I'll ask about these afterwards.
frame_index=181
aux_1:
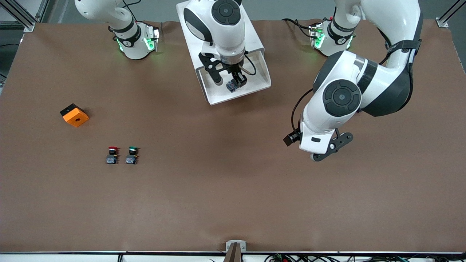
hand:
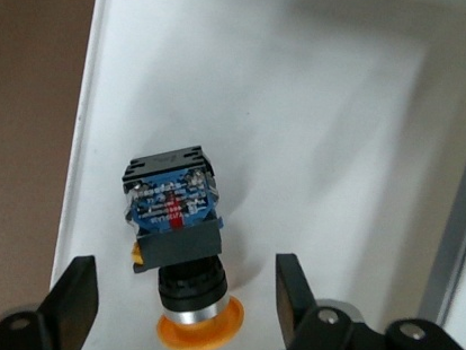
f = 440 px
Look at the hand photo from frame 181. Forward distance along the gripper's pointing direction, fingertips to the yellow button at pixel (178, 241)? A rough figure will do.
14 millimeters
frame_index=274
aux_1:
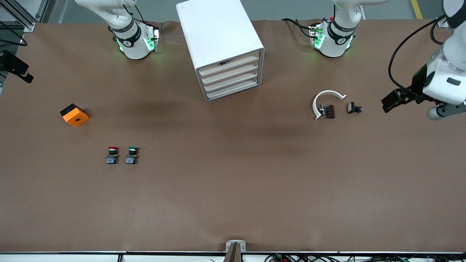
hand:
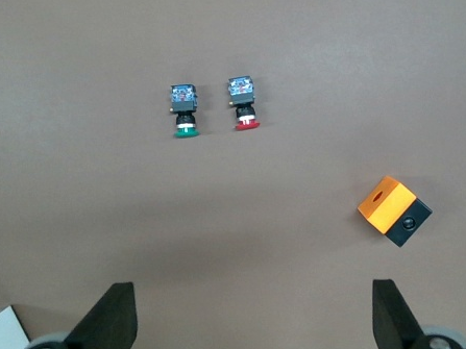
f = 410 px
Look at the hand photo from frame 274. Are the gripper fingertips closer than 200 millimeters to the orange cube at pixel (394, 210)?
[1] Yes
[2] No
[2] No
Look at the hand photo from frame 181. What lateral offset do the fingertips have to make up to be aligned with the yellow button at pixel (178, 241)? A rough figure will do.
left by 4 millimeters
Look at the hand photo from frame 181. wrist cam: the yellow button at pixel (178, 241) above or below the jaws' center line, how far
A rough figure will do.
up by 6 millimeters
